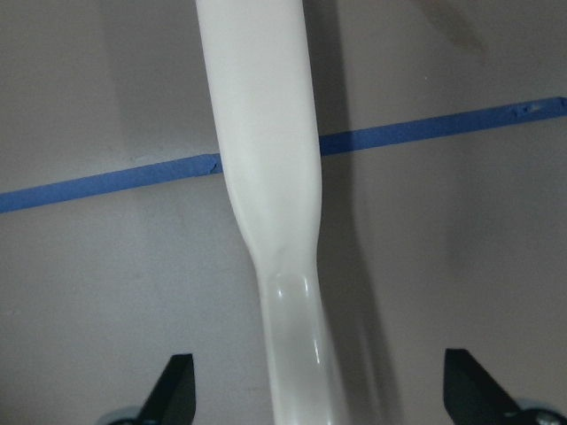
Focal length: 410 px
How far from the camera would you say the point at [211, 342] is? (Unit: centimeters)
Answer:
21.7
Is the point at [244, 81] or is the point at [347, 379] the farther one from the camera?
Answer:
point at [347, 379]
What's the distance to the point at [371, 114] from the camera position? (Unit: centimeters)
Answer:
20.4
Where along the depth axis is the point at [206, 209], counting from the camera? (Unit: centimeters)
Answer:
21.0
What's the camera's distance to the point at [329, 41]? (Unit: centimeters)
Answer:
20.1
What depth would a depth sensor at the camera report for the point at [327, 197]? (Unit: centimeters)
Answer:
20.7
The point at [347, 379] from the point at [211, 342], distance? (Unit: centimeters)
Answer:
7.4
